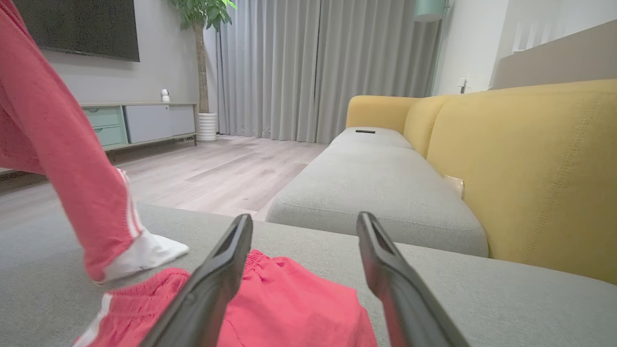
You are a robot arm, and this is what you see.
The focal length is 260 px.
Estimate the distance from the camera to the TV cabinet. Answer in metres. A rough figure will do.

2.4

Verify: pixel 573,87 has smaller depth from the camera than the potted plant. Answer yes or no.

yes

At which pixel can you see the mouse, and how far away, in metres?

not in the image

